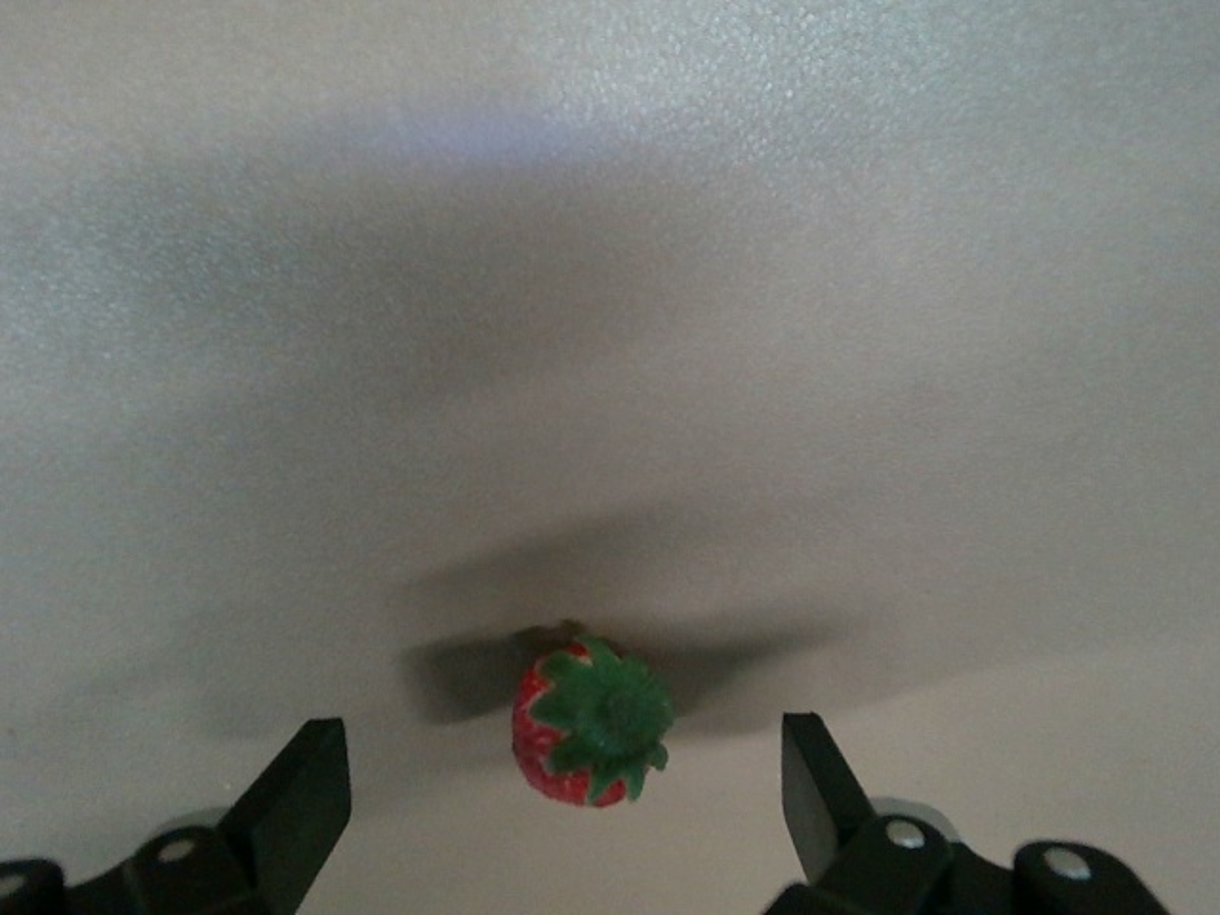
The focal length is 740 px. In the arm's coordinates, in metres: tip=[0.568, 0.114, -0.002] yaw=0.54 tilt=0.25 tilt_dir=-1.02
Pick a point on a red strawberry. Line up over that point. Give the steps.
Red strawberry: pixel (591, 713)
Where the gripper would land: (565, 729)
Offset right in the image ≈ 0.006 m
Offset up in the image ≈ 0.016 m
Image right, in the arm's axes = (cos(yaw), sin(yaw)) = (cos(0.54), sin(0.54)) = (0.858, 0.514)
Image up, in the arm's axes = (-sin(yaw), cos(yaw)) = (-0.514, 0.858)
Move = offset right * image right + offset up * image up = 0.006 * (0.858, 0.514) + 0.016 * (-0.514, 0.858) = (-0.003, 0.017) m
New position = tip + move = (0.568, 0.114) + (-0.003, 0.017) = (0.565, 0.131) m
Length of the move = sqrt((-0.003)^2 + 0.017^2) = 0.017 m
Lined up before moving (within 0.02 m)? 0.017 < 0.02, so yes
